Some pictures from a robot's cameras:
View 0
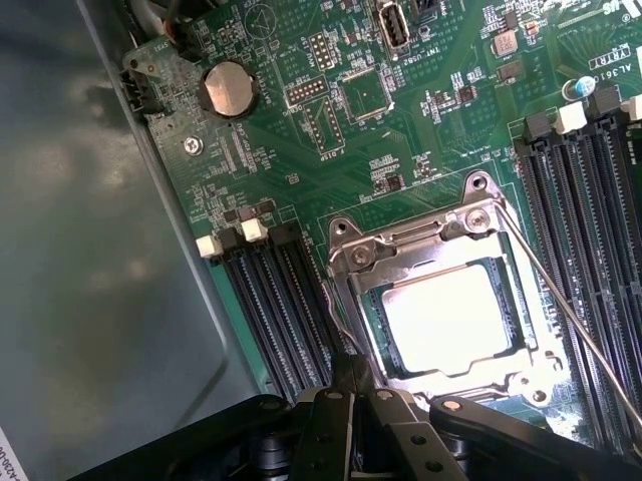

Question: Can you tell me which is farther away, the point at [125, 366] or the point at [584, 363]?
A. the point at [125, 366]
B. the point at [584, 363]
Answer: B.

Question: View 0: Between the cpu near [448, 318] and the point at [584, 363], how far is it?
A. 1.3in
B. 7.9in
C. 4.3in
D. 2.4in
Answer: D.

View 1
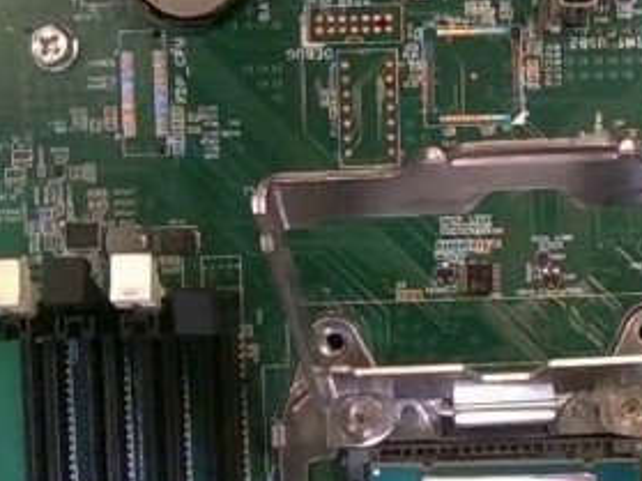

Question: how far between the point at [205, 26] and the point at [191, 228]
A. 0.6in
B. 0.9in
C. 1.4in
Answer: C.

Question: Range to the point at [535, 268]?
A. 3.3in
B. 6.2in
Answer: B.

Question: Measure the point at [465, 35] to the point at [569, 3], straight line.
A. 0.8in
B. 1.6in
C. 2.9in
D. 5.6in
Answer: A.

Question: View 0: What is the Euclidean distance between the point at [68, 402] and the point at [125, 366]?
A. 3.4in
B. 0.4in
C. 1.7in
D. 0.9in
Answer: D.

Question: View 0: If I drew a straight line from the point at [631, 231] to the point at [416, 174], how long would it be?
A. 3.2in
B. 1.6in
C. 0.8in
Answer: A.

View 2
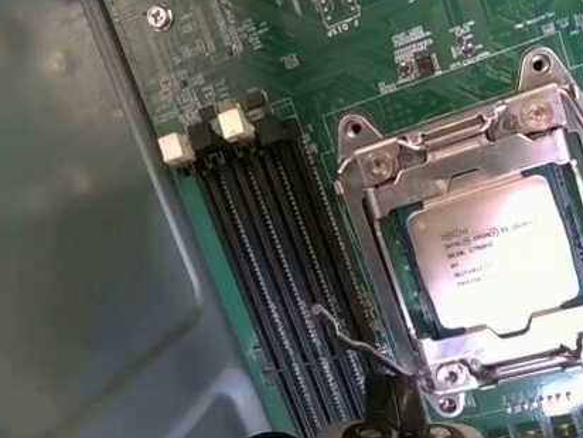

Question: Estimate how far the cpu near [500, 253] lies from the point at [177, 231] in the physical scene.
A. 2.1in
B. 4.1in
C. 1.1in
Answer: B.

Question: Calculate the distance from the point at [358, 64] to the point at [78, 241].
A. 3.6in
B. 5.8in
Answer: A.

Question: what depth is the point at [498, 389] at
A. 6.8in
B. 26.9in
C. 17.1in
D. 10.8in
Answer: A.

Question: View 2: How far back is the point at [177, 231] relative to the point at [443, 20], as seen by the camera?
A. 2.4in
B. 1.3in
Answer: B.

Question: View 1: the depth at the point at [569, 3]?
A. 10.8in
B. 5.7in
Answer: B.

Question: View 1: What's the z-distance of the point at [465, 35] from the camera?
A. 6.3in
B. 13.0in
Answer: A.

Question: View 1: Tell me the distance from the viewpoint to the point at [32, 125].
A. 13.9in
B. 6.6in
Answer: B.

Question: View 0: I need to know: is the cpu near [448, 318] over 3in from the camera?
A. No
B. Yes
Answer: B.

